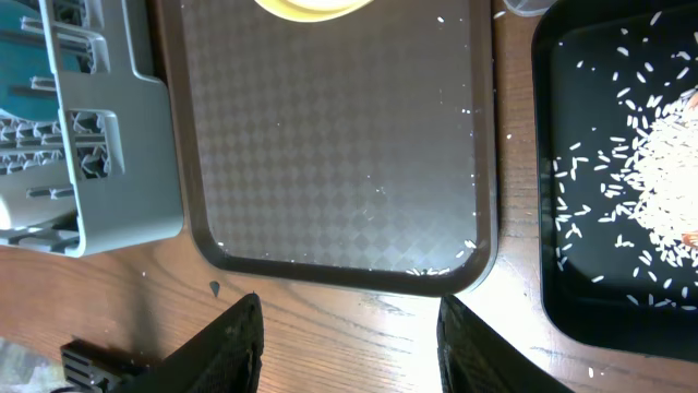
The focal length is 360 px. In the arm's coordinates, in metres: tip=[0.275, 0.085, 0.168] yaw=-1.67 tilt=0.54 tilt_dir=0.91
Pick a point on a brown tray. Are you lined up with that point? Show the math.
Brown tray: at (335, 110)
Spot straight below the gripper: (461, 211)
Offset right in the image: about -0.101 m
Offset up in the image: about 0.072 m
Image right, in the arm's axes = (cos(yaw), sin(yaw)) = (cos(-1.67), sin(-1.67)) = (-0.099, -0.995)
Image up, in the arm's axes = (-sin(yaw), cos(yaw)) = (0.995, -0.099)
Move = offset right * image right + offset up * image up = -0.101 * (-0.099, -0.995) + 0.072 * (0.995, -0.099) = (0.082, 0.093) m
Goal = tip + move = (0.275, 0.085) + (0.082, 0.093) = (0.357, 0.178) m
Length of the move = sqrt(0.082^2 + 0.093^2) = 0.124 m
Lined up (within 0.02 m)? 0.124 >= 0.02, so no
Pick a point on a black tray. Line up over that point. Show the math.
Black tray: at (590, 309)
Spot straight below the gripper: (461, 211)
Offset right in the image: about 0.082 m
Offset up in the image: about -0.054 m
Image right, in the arm's axes = (cos(yaw), sin(yaw)) = (cos(-1.67), sin(-1.67)) = (-0.099, -0.995)
Image up, in the arm's axes = (-sin(yaw), cos(yaw)) = (0.995, -0.099)
Move = offset right * image right + offset up * image up = 0.082 * (-0.099, -0.995) + (-0.054) * (0.995, -0.099) = (-0.062, -0.076) m
Goal = tip + move = (0.275, 0.085) + (-0.062, -0.076) = (0.213, 0.009) m
Length of the move = sqrt((-0.062)^2 + (-0.076)^2) = 0.098 m
Lined up before moving (within 0.02 m)? 0.098 >= 0.02, so no
